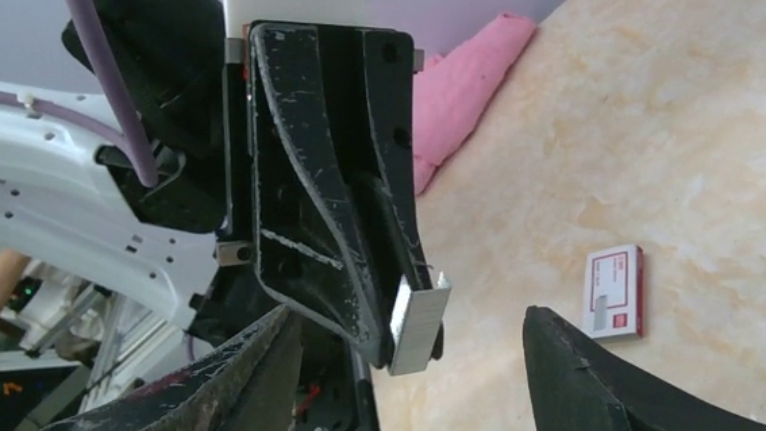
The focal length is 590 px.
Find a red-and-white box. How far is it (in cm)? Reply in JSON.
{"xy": [611, 292], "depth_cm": 39.5}
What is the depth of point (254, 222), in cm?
22.4
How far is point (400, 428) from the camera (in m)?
0.47
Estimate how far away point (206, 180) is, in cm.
31.6
